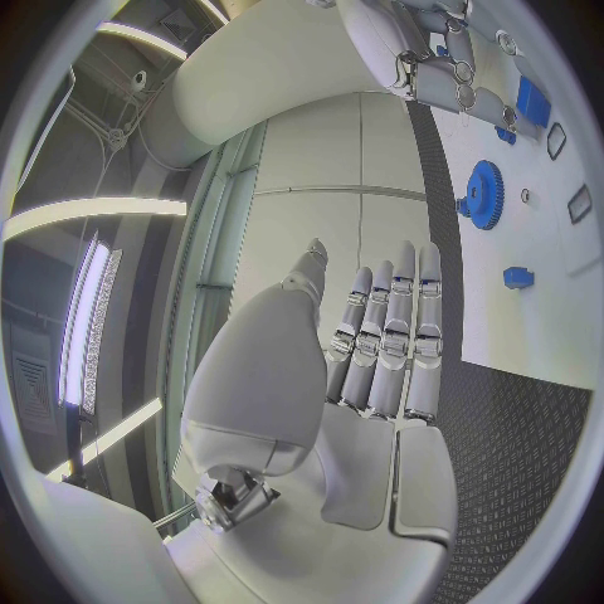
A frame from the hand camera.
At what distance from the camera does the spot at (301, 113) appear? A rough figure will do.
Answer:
123 centimetres
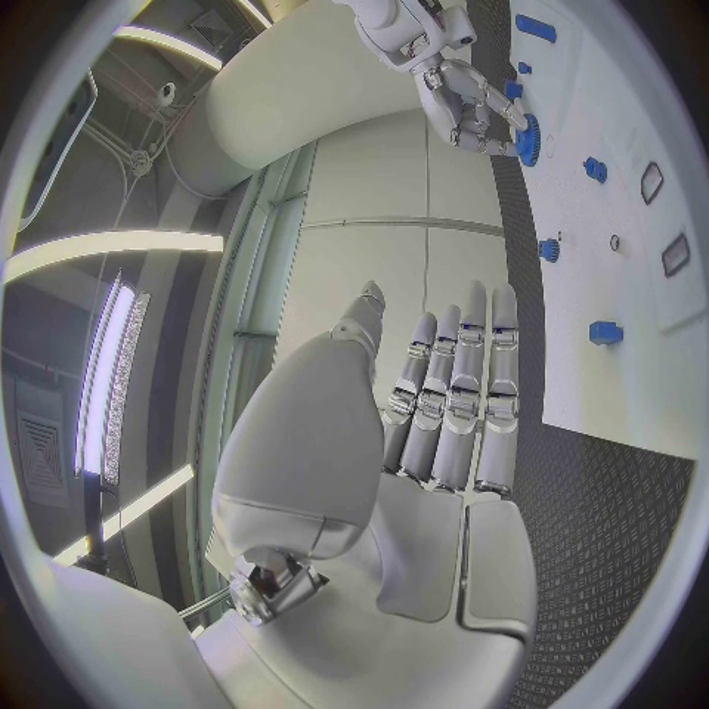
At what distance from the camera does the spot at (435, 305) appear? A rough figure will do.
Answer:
101 centimetres
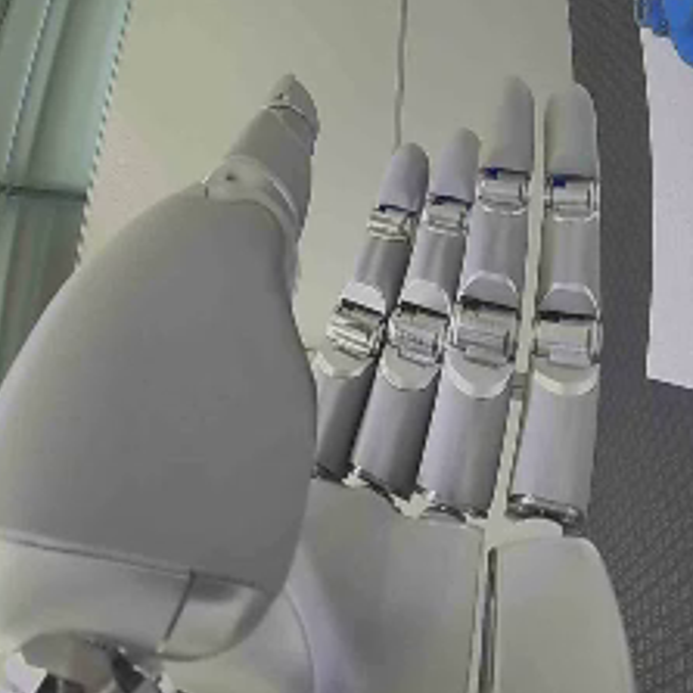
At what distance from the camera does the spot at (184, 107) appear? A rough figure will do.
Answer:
105 centimetres
